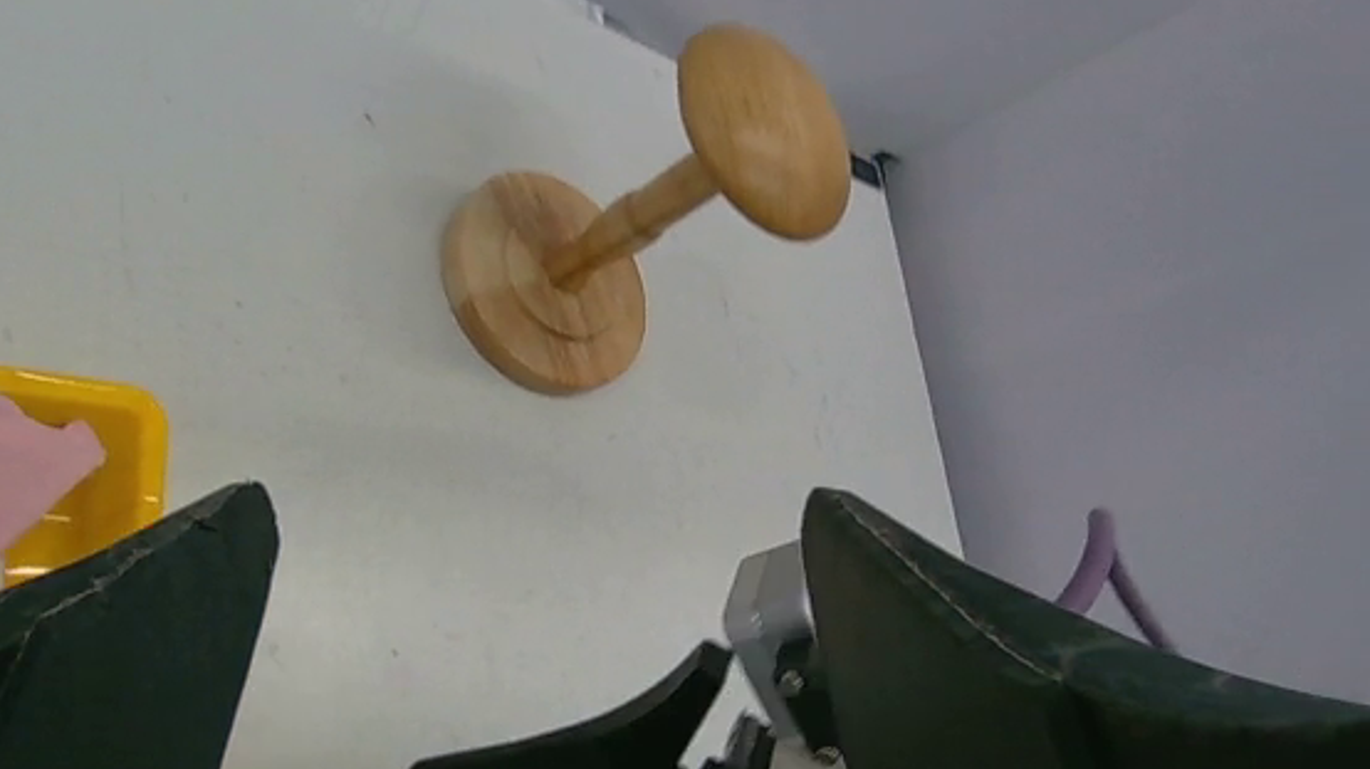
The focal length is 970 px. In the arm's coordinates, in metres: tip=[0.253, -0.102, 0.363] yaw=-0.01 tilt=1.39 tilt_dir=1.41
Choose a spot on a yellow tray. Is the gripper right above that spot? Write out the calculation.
Yellow tray: pixel (119, 500)
Where the gripper would land: (22, 731)
Offset right in the picture: about 0.010 m
Offset up in the picture: about 0.093 m
Picture right, in the arm's axes = (cos(yaw), sin(yaw)) = (cos(-0.01), sin(-0.01)) = (1.000, -0.010)
Picture up, in the arm's axes = (-sin(yaw), cos(yaw)) = (0.010, 1.000)
Move = offset right * picture right + offset up * picture up = 0.010 * (1.000, -0.010) + 0.093 * (0.010, 1.000) = (0.011, 0.093) m
Goal = tip + move = (0.253, -0.102) + (0.011, 0.093) = (0.264, -0.009) m
Length of the move = sqrt(0.011^2 + 0.093^2) = 0.094 m
Lined up (within 0.02 m)? 0.094 >= 0.02, so no
